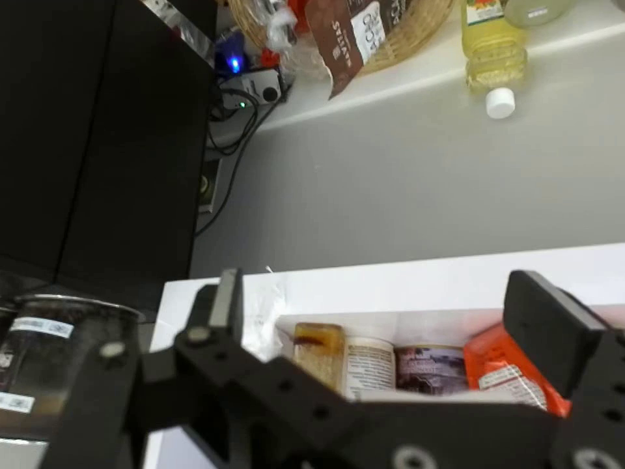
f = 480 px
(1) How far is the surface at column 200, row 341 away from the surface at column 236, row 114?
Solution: 76.7 cm
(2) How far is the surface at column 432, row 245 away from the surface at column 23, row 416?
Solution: 46.8 cm
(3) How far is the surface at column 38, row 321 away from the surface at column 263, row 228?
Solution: 35.8 cm
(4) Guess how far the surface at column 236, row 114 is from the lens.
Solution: 83.3 cm
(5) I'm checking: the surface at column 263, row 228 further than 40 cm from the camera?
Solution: yep
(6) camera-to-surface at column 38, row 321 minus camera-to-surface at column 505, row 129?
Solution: -17.8 cm
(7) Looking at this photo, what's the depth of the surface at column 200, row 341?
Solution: 11.1 cm
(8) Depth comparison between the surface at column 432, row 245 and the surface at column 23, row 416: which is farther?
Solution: the surface at column 432, row 245
